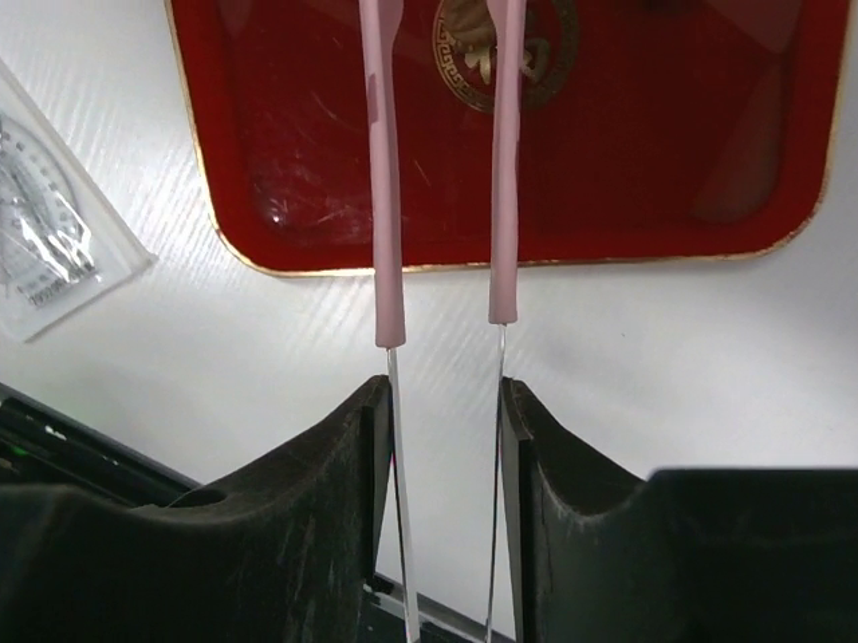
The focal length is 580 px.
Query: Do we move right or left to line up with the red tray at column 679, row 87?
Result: Right
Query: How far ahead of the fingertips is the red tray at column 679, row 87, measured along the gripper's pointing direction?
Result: 13.2cm
